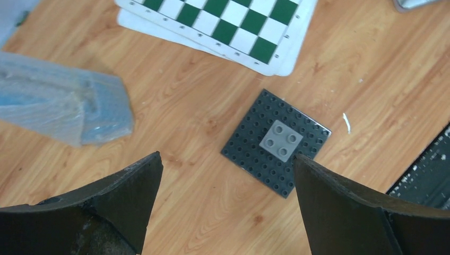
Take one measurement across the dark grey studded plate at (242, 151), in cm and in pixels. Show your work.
True size ≈ 12.7 cm
Edge pixels: (252, 175), (298, 110)
Apparent size = sqrt((298 - 252)^2 + (175 - 110)^2) = 80 px
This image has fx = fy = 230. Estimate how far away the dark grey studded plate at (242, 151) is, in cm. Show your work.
Depth = focal length * true size / apparent size = 230 * 12.7 / 80 = 36.5 cm
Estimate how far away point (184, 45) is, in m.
0.405
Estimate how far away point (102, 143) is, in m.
0.412
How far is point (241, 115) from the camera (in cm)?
38.5
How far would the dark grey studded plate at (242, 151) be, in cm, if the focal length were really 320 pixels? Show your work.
Depth = focal length * true size / apparent size = 320 * 12.7 / 80 = 50.8 cm
